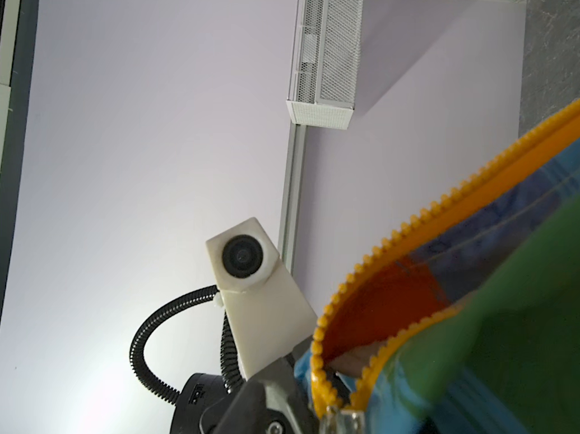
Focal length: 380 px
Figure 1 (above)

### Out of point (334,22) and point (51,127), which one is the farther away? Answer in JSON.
{"result": "point (51,127)"}

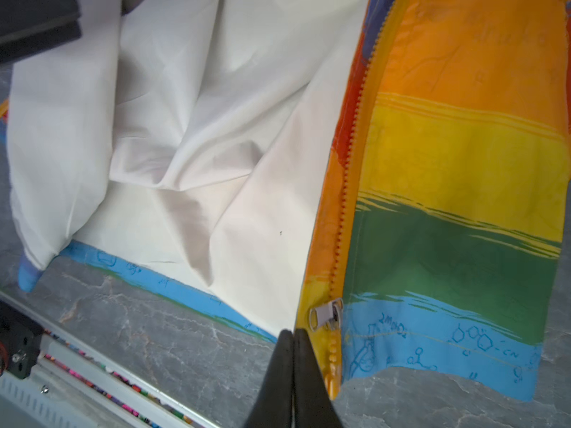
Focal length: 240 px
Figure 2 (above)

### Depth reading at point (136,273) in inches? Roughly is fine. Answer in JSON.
{"result_in": 11}

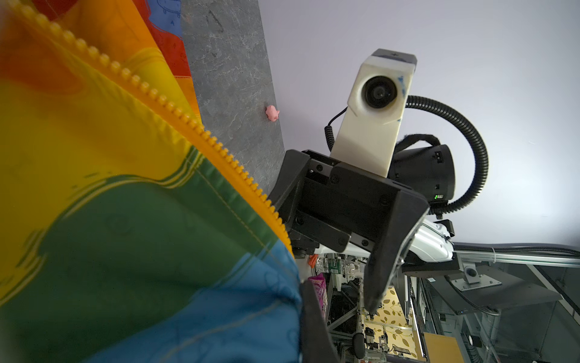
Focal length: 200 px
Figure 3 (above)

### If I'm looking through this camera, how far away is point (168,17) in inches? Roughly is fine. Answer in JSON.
{"result_in": 11}

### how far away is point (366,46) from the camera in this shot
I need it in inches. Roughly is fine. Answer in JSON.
{"result_in": 23}

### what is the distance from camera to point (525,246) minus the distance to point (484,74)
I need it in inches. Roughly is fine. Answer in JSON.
{"result_in": 4}

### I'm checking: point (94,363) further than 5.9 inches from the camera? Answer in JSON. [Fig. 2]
{"result": true}

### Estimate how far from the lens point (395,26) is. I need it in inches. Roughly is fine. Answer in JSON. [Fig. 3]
{"result_in": 22}

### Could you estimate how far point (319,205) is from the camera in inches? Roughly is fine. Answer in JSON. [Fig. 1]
{"result_in": 27}

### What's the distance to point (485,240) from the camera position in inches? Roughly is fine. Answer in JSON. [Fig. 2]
{"result_in": 6}

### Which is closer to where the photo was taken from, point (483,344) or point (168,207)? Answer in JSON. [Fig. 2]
{"result": "point (483,344)"}

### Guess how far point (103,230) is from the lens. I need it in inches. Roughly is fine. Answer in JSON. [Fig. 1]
{"result_in": 30}

